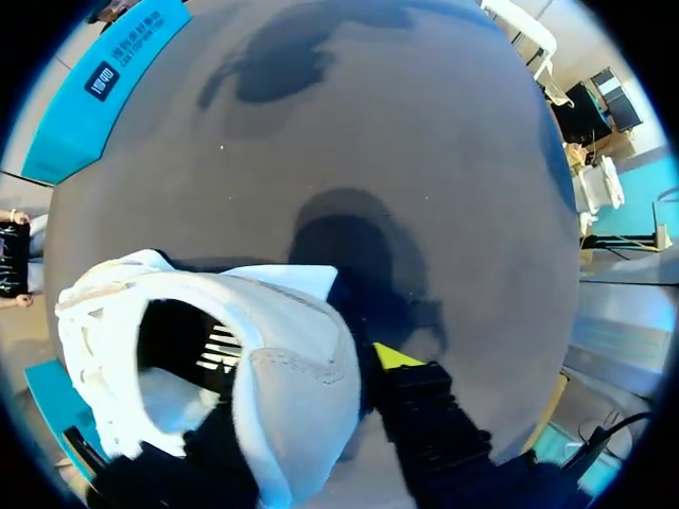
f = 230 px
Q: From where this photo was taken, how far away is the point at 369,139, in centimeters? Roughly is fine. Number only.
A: 15
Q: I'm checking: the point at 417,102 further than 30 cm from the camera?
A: nope
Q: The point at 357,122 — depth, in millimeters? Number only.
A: 152
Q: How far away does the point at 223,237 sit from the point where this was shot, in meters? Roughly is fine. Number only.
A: 0.15
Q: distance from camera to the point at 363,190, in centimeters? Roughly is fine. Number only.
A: 15
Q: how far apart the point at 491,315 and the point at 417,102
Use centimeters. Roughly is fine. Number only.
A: 19
